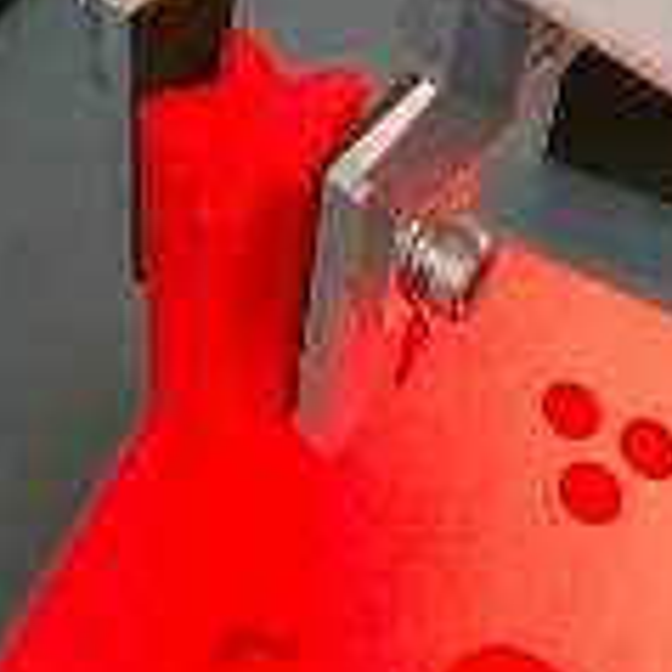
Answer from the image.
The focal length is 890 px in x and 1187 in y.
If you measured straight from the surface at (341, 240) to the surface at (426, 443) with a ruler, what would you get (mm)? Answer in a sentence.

From the surface at (341, 240) to the surface at (426, 443) it is 121 mm.

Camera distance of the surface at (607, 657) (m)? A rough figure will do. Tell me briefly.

The surface at (607, 657) is at a depth of 0.20 m.

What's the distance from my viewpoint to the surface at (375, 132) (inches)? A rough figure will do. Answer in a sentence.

The surface at (375, 132) appears at a camera distance of 5 in.

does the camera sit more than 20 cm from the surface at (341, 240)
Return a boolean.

false

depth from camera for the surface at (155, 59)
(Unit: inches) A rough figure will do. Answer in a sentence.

The camera sees the surface at (155, 59) at a depth of 5 in.

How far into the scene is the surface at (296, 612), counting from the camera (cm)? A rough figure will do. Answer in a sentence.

Along the camera's viewing axis, the surface at (296, 612) is 19 cm out.

